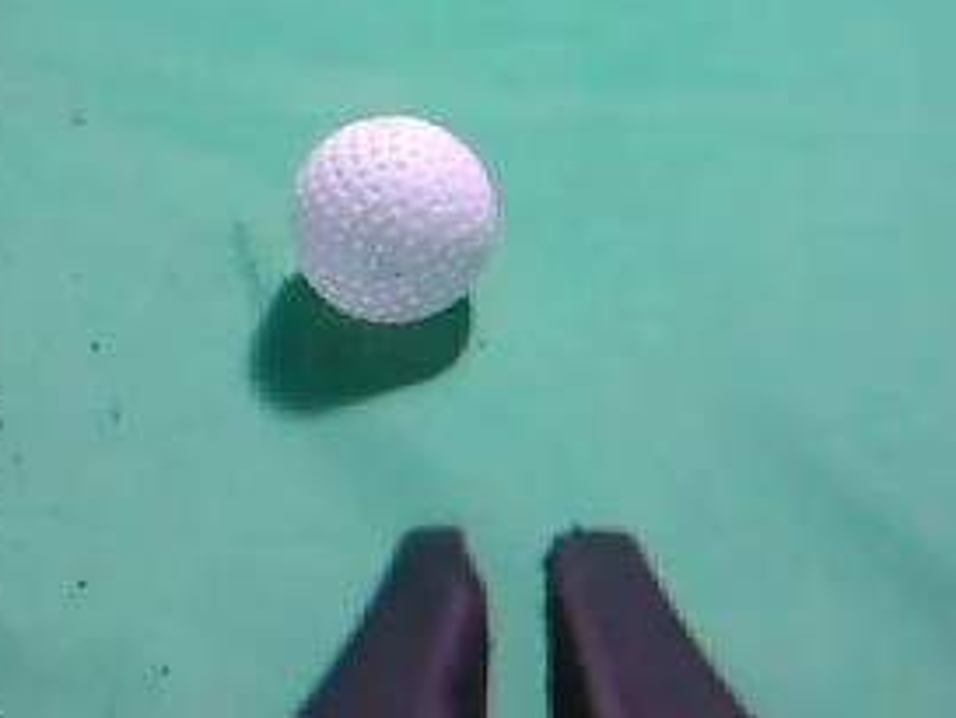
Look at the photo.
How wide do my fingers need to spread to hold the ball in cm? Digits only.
4.0

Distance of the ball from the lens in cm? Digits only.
31.9

